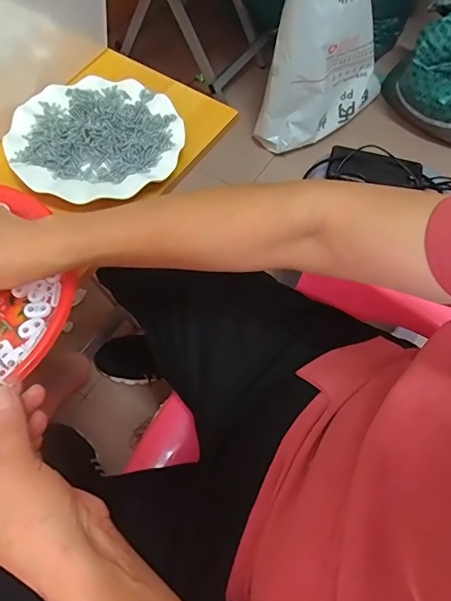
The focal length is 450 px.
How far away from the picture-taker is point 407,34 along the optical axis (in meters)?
1.20

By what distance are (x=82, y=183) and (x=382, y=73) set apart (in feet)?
3.75

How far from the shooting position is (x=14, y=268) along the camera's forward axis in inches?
14.06

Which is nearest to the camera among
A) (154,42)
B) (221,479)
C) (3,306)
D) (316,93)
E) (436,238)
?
(436,238)

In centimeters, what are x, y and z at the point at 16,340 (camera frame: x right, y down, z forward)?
(-18.0, 3.3, 40.3)

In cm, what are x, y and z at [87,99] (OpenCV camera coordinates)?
(-15.8, -23.2, 51.0)

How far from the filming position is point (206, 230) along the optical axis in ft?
1.11

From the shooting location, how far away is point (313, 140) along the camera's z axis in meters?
1.09

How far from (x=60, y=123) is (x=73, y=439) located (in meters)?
0.54

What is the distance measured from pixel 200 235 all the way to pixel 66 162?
22.6cm

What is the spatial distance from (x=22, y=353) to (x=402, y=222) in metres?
0.32

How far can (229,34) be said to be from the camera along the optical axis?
1227mm

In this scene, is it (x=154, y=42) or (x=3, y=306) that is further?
(x=154, y=42)

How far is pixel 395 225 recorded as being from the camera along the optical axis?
0.925 ft

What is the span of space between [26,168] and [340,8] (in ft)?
2.37

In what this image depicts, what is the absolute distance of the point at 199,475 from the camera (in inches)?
19.45

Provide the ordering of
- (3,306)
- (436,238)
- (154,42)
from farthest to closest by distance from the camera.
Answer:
(154,42), (3,306), (436,238)

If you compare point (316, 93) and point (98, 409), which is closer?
point (98, 409)

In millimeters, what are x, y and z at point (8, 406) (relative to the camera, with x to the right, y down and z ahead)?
(-136, 66, 295)

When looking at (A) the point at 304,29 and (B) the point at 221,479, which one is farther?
(A) the point at 304,29

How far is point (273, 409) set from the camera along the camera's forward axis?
497 mm

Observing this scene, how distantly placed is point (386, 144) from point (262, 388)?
0.97m

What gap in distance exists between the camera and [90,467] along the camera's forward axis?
2.573 ft
